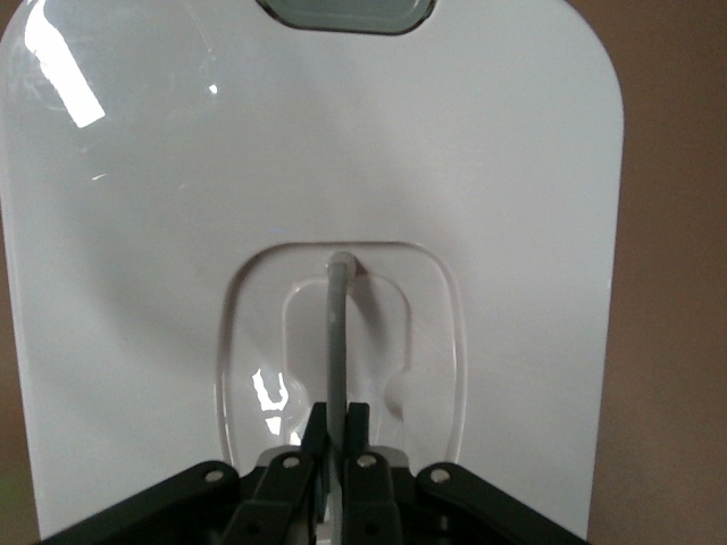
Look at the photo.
[INFO] camera range to point [339, 244]: 20.7 centimeters
[INFO] point [327, 76] camera depth: 19.1 centimeters
[INFO] camera depth of point [501, 192]: 19.7 centimeters
